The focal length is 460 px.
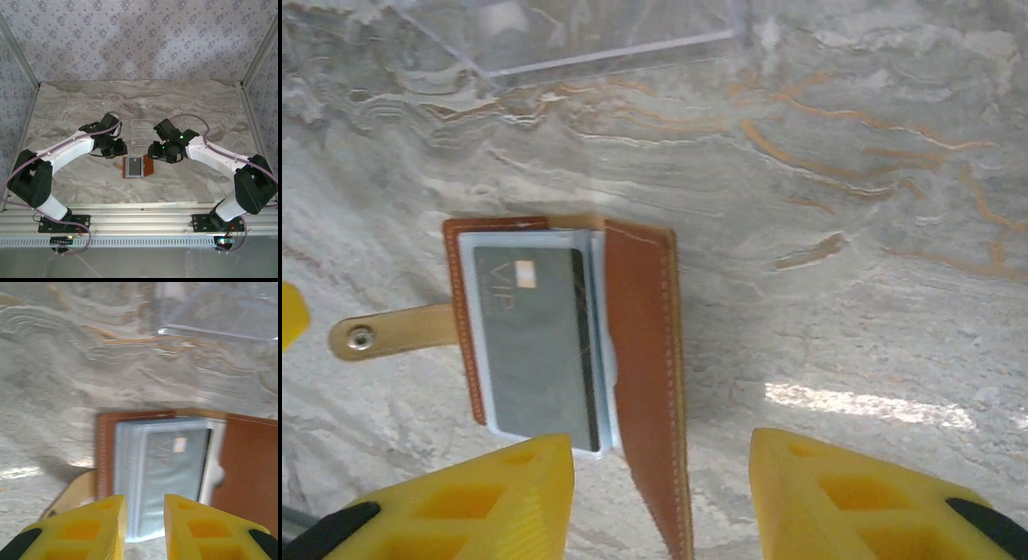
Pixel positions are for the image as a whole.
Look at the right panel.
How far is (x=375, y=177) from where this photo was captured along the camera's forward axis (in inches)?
8.92

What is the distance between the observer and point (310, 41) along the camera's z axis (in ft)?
0.729

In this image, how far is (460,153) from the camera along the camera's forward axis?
203mm

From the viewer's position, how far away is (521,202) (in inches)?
7.71

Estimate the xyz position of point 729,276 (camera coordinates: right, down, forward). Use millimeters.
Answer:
(27, -1, 167)

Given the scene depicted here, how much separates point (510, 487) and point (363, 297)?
0.233 meters

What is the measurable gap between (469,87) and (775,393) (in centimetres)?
17.7

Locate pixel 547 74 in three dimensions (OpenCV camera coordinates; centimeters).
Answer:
(-4.2, -8.0, 17.7)

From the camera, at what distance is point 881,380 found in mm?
155

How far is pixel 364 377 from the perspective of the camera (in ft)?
0.883

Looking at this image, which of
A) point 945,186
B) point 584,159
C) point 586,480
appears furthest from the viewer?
point 586,480

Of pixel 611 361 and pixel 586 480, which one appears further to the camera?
pixel 586 480

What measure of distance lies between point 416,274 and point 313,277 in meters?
0.087

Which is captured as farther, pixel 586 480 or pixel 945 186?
pixel 586 480

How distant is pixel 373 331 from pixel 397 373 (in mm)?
59

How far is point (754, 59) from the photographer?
147mm

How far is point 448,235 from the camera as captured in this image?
212 mm
